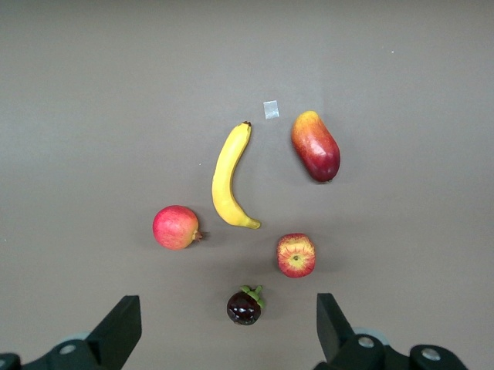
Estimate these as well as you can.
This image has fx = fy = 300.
Before approaching the red-yellow fruit near <314, 144>, how far must I move horizontally and vertically to be lined up (cm)? Format: JSON Positive means right and up.

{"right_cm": 11.4, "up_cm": 10.4}

How much distance separates the camera from the banana (cm)? Format: JSON

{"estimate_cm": 51.9}

The apple near <296, 250> within 70 cm of the fingers' ends? Format: JSON

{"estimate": true}

After a 20 cm push forward along its pointing axis, is the end effector still shy of the red-yellow fruit near <314, 144>? Format: JSON

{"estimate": true}

